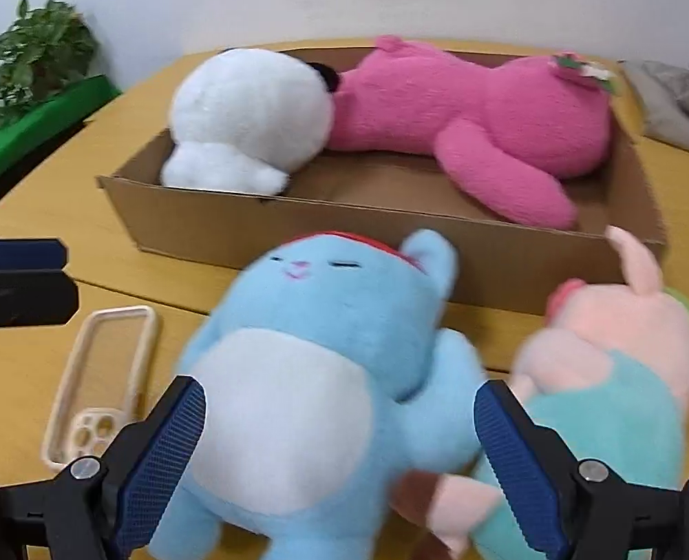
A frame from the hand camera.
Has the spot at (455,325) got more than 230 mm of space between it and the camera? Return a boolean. true
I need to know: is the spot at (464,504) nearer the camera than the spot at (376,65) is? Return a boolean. true
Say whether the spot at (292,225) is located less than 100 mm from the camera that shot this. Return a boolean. false
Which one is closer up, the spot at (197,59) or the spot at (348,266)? the spot at (348,266)
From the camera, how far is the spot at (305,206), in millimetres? about 273 mm
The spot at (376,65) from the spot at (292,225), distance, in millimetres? about 208 mm
